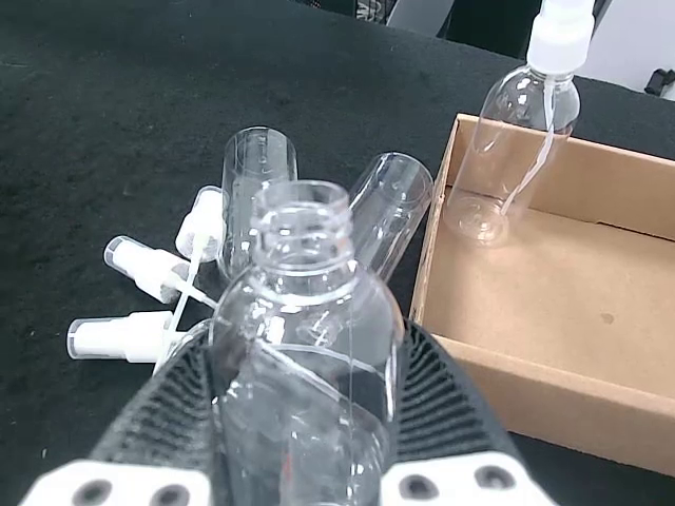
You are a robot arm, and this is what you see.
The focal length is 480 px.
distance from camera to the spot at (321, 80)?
~40.7 cm
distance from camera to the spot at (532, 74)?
~22.1 cm
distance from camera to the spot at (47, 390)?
~22.9 cm
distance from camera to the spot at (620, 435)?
~20.4 cm
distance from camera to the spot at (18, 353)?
~23.8 cm
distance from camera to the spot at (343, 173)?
~34.2 cm
